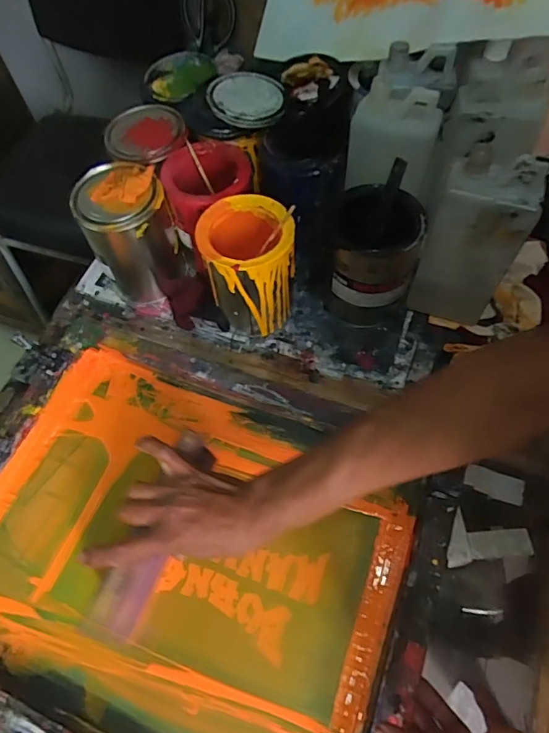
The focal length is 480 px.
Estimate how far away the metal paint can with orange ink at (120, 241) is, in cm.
62.6
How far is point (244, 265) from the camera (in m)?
0.547
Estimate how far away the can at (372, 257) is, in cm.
60.4
